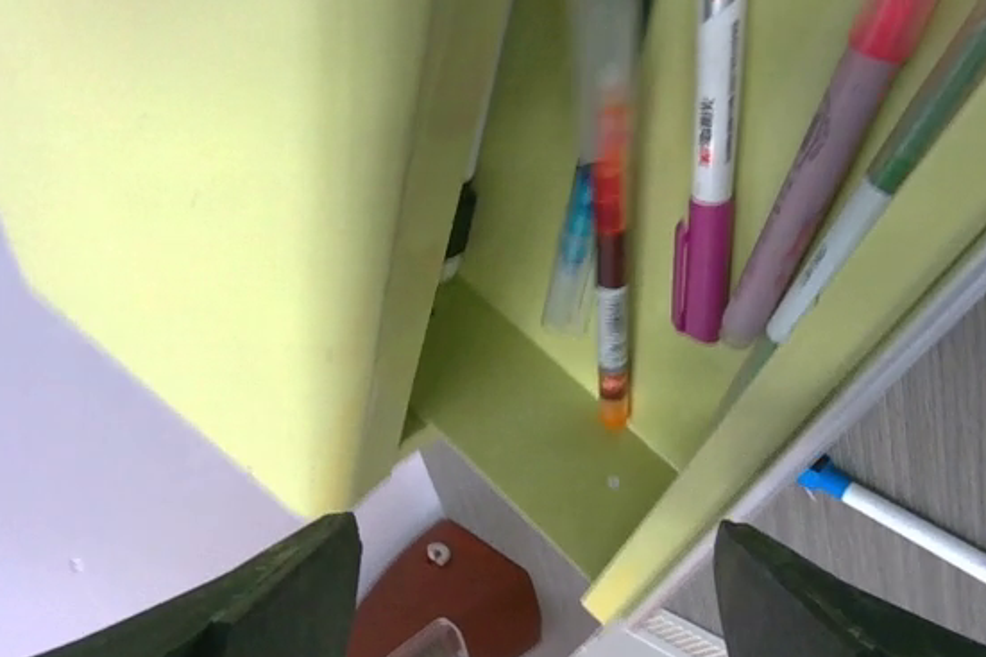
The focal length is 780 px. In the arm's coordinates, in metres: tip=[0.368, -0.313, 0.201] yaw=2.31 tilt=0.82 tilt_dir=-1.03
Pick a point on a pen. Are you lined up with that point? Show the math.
Pen: pixel (702, 233)
Spot straight below the gripper: (783, 345)
Offset right in the image ≈ -0.027 m
Offset up in the image ≈ 0.022 m
Image right, in the arm's axes = (cos(yaw), sin(yaw)) = (cos(2.31), sin(2.31)) = (-0.674, 0.739)
Image up, in the arm's axes = (-sin(yaw), cos(yaw)) = (-0.739, -0.674)
Move = offset right × image right + offset up × image up = -0.027 × (-0.674, 0.739) + 0.022 × (-0.739, -0.674) = (0.002, -0.035) m
Target = tip + move = (0.368, -0.313) + (0.002, -0.035) = (0.370, -0.348) m
Length of the move = √(0.002² + (-0.035)²) = 0.035 m
Lined up (within 0.02 m)? 0.035 ≥ 0.02, so no
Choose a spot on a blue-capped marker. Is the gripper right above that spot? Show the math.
Blue-capped marker: pixel (976, 563)
Spot straight below the gripper: (783, 345)
Offset right in the image ≈ 0.055 m
Offset up in the image ≈ -0.112 m
Image right, in the arm's axes = (cos(yaw), sin(yaw)) = (cos(2.31), sin(2.31)) = (-0.674, 0.739)
Image up, in the arm's axes = (-sin(yaw), cos(yaw)) = (-0.739, -0.674)
Move = offset right × image right + offset up × image up = 0.055 × (-0.674, 0.739) + (-0.112) × (-0.739, -0.674) = (0.046, 0.116) m
Target = tip + move = (0.368, -0.313) + (0.046, 0.116) = (0.414, -0.197) m
Length of the move = √(0.046² + 0.116²) = 0.125 m
Lined up (within 0.02 m)? 0.125 ≥ 0.02, so no
